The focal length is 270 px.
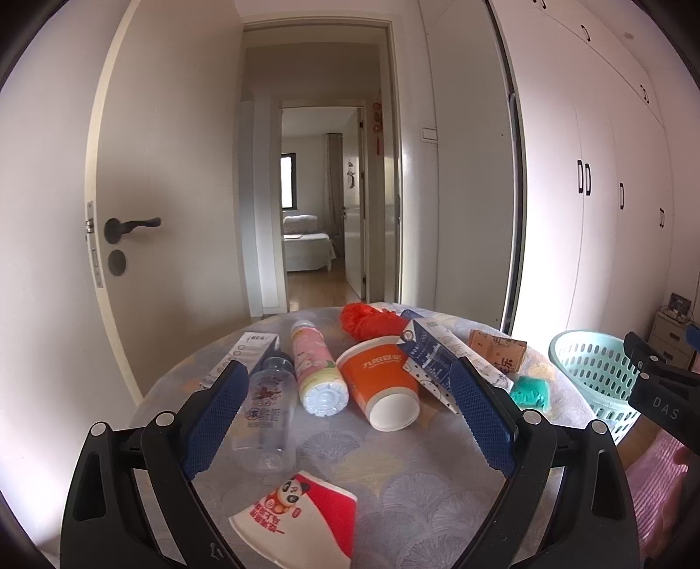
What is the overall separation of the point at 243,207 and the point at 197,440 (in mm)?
2451

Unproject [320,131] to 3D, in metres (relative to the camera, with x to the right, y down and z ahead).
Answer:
(-0.569, -2.968, 4.426)

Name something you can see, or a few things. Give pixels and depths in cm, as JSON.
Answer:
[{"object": "table", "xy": [419, 481], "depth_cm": 18.2}, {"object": "orange cup", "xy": [379, 387], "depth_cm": 25.1}]

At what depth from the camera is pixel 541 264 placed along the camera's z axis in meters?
0.70

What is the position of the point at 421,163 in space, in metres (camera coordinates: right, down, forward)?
(0.336, -0.596, 1.136)

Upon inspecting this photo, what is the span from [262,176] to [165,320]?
1.94 meters

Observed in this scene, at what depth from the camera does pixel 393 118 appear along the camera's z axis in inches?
42.48

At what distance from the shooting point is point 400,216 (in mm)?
1195

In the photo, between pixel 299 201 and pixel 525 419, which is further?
pixel 299 201

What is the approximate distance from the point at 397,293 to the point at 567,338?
0.93m

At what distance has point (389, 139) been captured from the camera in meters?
1.17

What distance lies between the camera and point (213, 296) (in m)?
0.91

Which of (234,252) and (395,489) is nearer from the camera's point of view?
(395,489)

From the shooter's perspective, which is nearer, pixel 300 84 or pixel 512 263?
pixel 512 263

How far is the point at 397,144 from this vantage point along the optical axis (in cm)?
109.6

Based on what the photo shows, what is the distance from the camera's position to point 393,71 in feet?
3.20

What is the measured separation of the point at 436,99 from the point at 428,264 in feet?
2.75

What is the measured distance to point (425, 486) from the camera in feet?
0.58
